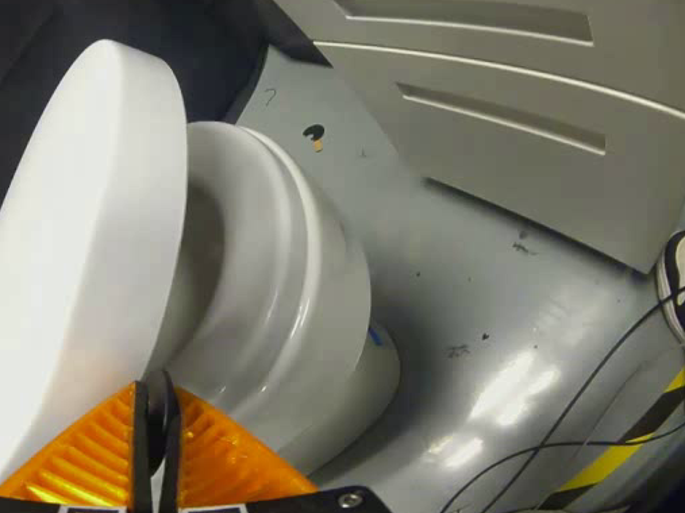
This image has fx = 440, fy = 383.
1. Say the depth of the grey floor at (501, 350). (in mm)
479 millimeters
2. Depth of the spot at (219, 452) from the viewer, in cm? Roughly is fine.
10 centimeters
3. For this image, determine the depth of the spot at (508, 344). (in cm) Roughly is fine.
48 centimeters
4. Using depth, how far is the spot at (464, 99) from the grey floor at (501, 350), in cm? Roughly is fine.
31 centimeters
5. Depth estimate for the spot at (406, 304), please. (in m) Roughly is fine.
0.55 meters
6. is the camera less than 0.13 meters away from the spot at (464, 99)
no
